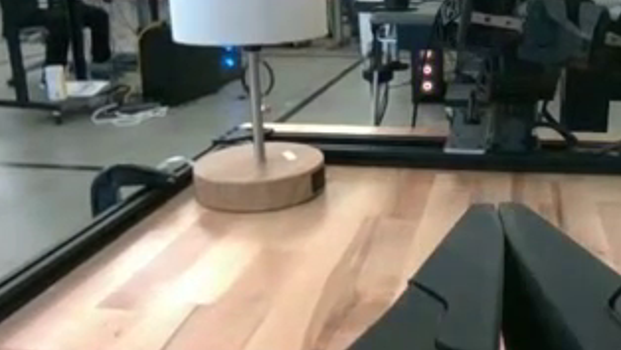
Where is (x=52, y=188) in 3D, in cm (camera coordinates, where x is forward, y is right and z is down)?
(348.0, -124.0, 5.4)

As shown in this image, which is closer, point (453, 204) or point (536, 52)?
point (536, 52)

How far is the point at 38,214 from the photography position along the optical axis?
3.19 m

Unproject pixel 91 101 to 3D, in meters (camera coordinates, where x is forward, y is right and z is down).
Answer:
(4.656, -1.437, -0.509)

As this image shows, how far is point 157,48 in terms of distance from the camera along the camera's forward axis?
14.987ft

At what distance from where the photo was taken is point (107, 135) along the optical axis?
4.28 meters

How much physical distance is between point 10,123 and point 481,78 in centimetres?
453.6

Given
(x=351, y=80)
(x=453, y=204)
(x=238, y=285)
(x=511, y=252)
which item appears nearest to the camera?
(x=511, y=252)

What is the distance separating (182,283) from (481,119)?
44.6cm

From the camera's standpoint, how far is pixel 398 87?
1.32m

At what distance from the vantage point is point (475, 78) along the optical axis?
0.75 m

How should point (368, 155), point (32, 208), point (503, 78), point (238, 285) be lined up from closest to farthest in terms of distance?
point (238, 285), point (503, 78), point (368, 155), point (32, 208)

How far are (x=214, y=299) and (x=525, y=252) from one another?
456 millimetres

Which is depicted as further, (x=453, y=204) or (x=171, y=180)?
(x=171, y=180)

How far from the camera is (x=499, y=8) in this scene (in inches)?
22.00

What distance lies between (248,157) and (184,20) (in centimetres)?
17.6

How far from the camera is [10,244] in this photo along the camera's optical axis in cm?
290.8

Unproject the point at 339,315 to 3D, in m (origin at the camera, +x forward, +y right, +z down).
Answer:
(0.481, 0.023, 0.101)

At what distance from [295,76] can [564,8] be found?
15.087 feet

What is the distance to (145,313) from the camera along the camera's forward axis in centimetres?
51.3

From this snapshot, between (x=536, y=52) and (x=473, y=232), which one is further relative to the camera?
(x=536, y=52)

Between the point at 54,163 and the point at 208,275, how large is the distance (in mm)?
3529

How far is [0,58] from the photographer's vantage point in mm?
5849
